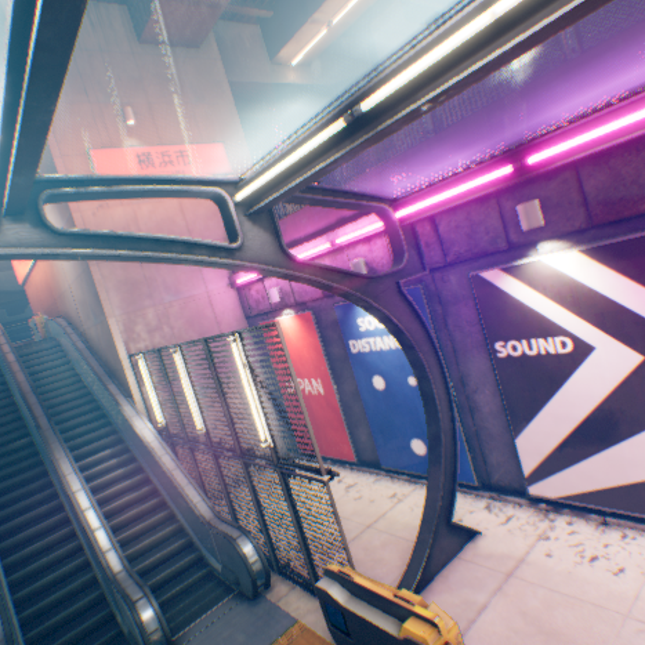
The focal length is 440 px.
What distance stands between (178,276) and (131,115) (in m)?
4.81

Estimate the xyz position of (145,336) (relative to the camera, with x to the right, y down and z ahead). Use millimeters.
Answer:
(-5126, 403, 12257)

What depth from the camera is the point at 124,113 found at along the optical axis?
40.4 feet

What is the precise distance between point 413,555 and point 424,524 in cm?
54

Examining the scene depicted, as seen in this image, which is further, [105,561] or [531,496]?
[531,496]

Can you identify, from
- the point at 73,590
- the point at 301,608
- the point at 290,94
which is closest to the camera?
the point at 301,608

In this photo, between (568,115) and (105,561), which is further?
(105,561)

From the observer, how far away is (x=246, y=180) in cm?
571

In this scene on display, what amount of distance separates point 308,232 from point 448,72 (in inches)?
303

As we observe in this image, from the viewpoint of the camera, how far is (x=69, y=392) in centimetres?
1311

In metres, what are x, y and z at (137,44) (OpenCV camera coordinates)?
(-5.74, -8.55, 13.19)

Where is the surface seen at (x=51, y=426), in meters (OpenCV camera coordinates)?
(-6.79, 2.60, 10.38)

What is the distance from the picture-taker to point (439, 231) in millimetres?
8625

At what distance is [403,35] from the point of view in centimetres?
3377

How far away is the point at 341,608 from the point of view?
583 centimetres

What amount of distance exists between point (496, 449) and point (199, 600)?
21.4 feet

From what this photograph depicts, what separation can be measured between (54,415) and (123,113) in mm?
9028

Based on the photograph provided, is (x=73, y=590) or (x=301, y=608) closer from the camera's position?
(x=301, y=608)

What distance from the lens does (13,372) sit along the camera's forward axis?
1172 cm

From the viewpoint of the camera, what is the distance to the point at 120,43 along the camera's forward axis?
12.9 meters

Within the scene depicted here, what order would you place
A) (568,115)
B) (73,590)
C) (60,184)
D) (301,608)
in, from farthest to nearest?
(73,590), (301,608), (568,115), (60,184)

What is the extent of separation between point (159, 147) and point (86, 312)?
5.62 metres

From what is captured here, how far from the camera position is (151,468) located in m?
10.7
